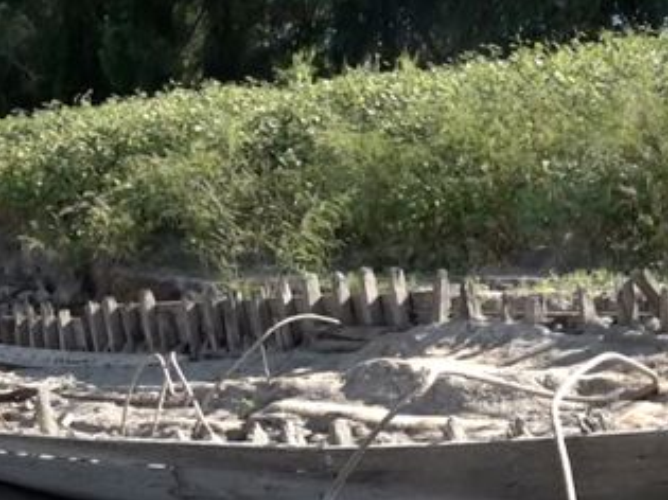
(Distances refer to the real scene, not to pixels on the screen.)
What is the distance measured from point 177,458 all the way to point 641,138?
606cm

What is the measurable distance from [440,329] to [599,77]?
18.6 feet

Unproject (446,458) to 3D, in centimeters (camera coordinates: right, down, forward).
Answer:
(51, 94, 637)

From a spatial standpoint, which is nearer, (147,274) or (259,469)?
(259,469)

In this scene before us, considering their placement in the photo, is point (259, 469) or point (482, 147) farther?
point (482, 147)

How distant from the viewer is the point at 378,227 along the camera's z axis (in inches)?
514

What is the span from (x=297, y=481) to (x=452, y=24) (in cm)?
1821

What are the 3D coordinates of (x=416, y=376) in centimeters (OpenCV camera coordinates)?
(49, 74, 833)

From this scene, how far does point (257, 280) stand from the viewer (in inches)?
506

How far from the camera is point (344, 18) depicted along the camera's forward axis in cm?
2632

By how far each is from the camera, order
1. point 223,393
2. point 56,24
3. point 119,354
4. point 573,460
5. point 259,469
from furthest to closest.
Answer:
point 56,24, point 119,354, point 223,393, point 259,469, point 573,460

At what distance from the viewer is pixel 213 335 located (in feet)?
35.7

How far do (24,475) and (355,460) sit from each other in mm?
3086

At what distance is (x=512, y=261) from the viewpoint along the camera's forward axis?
40.1ft

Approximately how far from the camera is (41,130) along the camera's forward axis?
62.4 feet

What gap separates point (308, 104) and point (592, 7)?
9515 millimetres

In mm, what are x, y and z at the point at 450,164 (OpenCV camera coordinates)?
(1067, -780, 13057)

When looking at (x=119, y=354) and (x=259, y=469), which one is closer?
(x=259, y=469)

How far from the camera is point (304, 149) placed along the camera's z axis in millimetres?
14424

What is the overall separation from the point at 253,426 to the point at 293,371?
1643 millimetres

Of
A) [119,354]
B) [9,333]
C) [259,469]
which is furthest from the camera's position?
[9,333]

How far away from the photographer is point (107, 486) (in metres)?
8.14

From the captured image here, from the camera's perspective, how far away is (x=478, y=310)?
354 inches
